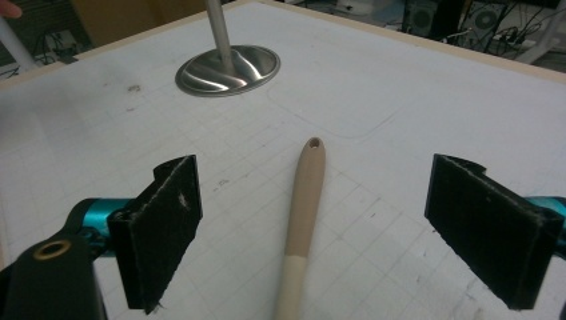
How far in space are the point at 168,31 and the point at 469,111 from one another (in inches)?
20.54

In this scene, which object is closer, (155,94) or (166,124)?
(166,124)

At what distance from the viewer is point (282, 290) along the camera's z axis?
0.598 feet

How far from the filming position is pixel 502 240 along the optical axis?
6.7 cm

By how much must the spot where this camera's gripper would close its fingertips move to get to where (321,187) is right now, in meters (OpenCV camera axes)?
(0.021, 0.015, 0.117)

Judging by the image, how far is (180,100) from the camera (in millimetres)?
362

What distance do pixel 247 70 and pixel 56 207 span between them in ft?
0.858

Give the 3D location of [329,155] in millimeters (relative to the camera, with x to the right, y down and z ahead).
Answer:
(42, -4, 266)

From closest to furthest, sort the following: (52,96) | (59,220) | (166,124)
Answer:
(59,220) < (166,124) < (52,96)

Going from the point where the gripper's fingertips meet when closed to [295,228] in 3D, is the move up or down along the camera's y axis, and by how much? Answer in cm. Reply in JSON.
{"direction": "down", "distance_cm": 4.2}

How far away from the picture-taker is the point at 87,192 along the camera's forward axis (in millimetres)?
262

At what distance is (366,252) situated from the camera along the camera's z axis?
0.196m

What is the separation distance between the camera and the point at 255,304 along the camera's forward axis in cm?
17.9

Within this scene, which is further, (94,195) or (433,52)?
(433,52)

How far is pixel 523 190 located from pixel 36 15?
8.983 feet

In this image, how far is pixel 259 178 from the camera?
0.832 feet

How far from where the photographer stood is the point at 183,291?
0.619 feet

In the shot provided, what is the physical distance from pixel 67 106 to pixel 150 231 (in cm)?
41.2

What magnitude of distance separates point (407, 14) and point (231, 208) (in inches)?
64.81

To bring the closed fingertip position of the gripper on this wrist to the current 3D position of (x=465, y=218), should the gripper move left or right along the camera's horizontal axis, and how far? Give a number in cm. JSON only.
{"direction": "right", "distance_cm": 4.1}

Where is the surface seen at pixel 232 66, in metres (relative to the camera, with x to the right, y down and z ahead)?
(-0.069, -0.129, 0.399)

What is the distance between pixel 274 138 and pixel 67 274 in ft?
0.808

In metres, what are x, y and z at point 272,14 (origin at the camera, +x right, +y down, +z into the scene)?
(-0.019, -0.286, 0.567)

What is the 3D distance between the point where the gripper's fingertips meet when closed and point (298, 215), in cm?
10.2

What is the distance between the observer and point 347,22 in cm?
49.9

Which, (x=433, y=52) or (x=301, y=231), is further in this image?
(x=433, y=52)

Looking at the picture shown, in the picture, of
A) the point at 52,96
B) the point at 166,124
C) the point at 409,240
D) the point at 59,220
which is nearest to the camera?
the point at 409,240
